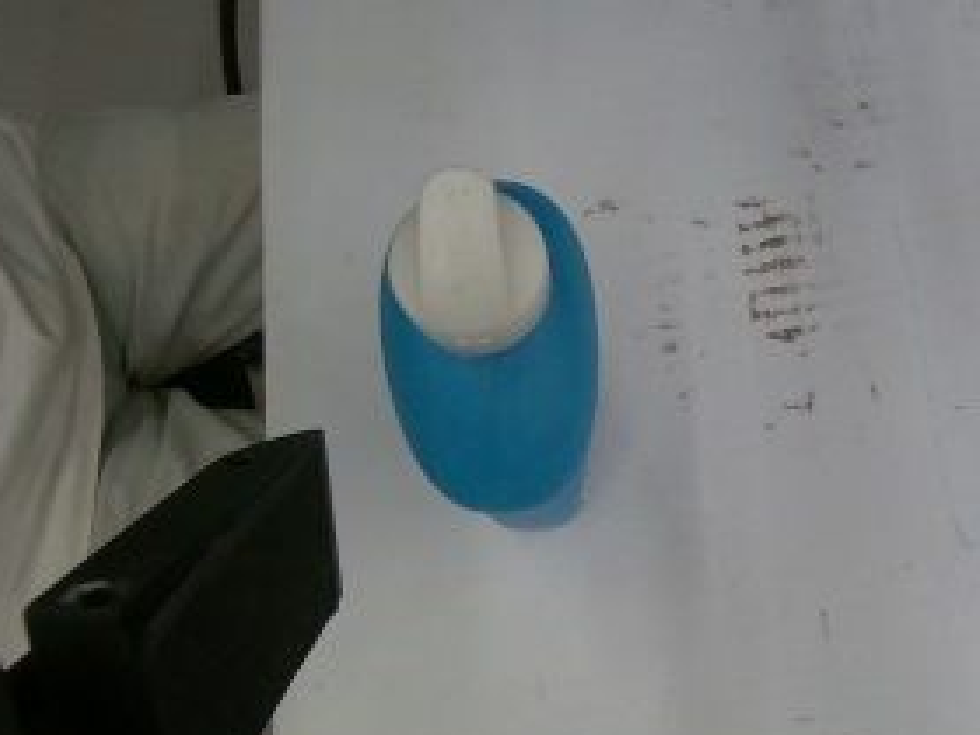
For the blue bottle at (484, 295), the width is 50 millimetres.
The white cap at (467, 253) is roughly 32 millimetres across.
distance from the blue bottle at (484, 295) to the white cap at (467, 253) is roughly 9 millimetres
